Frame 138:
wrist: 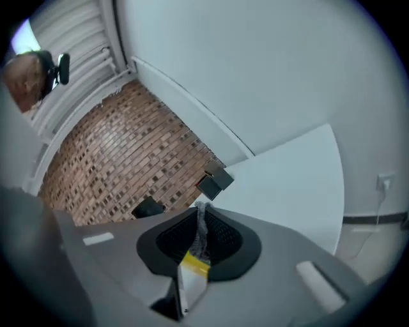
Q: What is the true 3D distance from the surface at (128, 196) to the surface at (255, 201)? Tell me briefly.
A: It's about 91.3 cm.
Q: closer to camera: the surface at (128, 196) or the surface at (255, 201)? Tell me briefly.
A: The surface at (255, 201), it seems.
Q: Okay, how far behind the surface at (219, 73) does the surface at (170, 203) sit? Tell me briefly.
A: It's 41.6 cm farther away.
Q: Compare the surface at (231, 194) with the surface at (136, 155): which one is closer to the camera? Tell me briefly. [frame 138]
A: The surface at (231, 194) is nearer the lens.
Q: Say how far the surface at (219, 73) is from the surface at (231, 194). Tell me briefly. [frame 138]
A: The distance is about 52.9 cm.
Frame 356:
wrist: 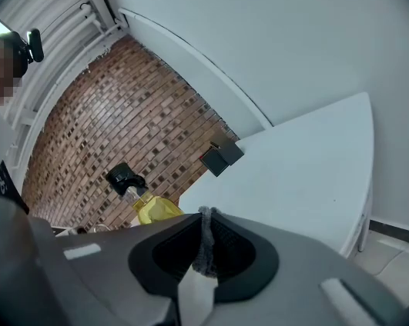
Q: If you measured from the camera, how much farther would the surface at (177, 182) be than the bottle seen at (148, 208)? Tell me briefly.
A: It's 73.7 cm farther away.
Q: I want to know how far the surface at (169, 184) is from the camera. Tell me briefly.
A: Estimated at 84.7 cm.
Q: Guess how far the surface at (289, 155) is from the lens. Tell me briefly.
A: Close to 22.9 cm.
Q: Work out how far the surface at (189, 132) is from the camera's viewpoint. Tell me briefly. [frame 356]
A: 84.5 cm from the camera.
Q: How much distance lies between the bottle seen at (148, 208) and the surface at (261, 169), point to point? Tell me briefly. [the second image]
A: It's about 27.4 cm.
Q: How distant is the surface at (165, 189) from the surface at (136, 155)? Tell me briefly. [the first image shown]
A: I get 40.2 cm.
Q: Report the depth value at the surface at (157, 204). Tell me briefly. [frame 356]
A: It's 12.2 cm away.
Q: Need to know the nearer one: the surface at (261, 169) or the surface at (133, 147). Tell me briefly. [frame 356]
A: The surface at (261, 169) is nearer the lens.
